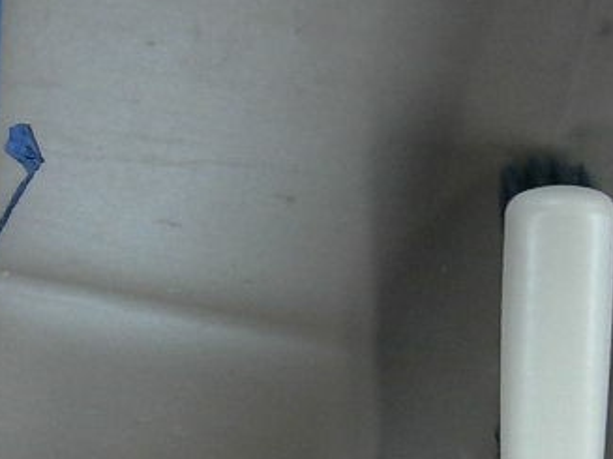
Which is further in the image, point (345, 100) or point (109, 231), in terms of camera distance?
point (109, 231)

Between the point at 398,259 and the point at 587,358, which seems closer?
the point at 587,358

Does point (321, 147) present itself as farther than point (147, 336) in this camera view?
No

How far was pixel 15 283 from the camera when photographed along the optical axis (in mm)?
391

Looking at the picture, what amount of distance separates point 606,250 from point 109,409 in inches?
9.08

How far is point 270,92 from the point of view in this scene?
0.358m

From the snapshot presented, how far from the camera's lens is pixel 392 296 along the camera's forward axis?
36.9 centimetres

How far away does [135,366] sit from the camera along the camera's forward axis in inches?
15.43

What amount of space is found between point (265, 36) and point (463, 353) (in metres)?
0.156

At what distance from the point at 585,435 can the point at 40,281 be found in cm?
23.9

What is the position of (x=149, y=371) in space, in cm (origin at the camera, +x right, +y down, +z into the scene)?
(-7.0, 6.4, 39.2)

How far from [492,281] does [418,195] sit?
48 mm

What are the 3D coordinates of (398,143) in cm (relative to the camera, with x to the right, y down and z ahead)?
(3.8, -3.5, 35.5)

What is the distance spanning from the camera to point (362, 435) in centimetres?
38.4

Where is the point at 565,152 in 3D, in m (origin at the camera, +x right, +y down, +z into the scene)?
(0.104, -0.031, 0.346)

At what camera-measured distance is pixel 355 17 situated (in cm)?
34.7

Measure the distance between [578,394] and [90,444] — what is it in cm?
22.3

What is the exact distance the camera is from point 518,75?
13.49 inches

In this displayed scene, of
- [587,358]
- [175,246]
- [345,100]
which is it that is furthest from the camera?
[175,246]

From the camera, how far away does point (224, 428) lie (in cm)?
39.3

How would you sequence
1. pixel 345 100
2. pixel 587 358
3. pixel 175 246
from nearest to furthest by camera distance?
pixel 587 358
pixel 345 100
pixel 175 246

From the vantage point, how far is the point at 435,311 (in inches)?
14.46

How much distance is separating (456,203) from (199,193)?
4.24 inches
